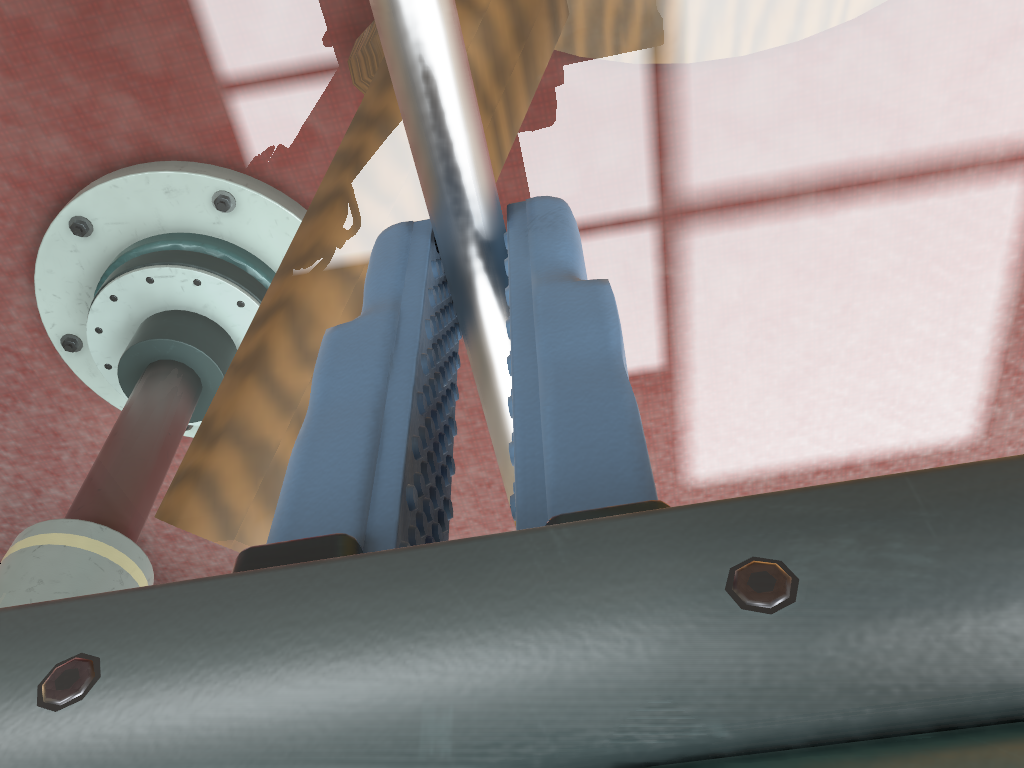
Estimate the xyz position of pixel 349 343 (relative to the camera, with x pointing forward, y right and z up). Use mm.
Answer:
(118, -22, 5)

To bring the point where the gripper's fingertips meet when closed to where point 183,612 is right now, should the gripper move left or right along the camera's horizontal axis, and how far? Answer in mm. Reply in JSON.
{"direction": "left", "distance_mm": 20}

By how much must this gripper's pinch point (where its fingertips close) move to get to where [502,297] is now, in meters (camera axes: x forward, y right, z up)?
(-0.008, 0.004, -0.007)

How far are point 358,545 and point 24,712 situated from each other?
31mm

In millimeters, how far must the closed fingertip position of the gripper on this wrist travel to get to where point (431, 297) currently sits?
25

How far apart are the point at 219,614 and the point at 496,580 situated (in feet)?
0.071

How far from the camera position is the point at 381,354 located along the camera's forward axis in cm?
11.4

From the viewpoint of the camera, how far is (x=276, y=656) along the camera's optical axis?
0.063 m

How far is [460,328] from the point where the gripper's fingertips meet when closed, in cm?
1.2

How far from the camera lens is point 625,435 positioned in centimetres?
9.3

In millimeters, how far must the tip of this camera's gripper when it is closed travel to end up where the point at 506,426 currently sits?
30

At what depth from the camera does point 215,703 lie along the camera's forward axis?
0.199 ft

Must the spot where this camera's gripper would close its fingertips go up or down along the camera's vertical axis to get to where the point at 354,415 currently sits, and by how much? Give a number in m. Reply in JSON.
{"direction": "down", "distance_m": 0.025}

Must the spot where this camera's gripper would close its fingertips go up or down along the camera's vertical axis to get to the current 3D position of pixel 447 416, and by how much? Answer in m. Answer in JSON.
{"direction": "down", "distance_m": 0.026}

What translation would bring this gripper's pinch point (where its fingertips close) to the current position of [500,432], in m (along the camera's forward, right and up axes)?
(0.009, 0.003, -0.030)

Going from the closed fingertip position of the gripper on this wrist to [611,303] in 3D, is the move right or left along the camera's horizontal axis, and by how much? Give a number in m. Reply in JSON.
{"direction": "right", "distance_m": 0.018}

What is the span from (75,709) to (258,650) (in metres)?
0.013

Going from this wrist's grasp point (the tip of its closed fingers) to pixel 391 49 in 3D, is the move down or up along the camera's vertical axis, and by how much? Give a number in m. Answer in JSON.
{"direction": "up", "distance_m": 0.025}

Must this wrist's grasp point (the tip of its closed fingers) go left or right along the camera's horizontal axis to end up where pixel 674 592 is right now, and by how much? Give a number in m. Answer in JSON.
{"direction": "right", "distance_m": 0.016}

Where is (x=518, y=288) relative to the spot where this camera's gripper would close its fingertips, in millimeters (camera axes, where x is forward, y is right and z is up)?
(-29, 6, -8)
